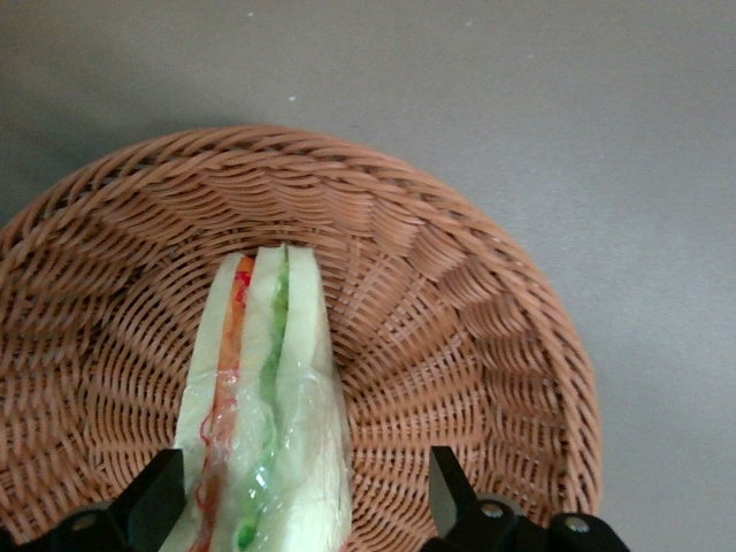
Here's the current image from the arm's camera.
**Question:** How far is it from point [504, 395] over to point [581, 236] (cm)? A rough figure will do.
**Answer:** About 9 centimetres.

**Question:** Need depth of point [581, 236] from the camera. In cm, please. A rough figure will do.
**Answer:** About 23 centimetres.

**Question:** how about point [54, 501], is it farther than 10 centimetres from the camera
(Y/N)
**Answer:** Y.

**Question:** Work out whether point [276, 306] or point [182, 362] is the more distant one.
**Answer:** Point [182, 362].

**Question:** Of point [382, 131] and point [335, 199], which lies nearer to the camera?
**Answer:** Point [335, 199].

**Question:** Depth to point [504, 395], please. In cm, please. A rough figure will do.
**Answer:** About 22 centimetres.

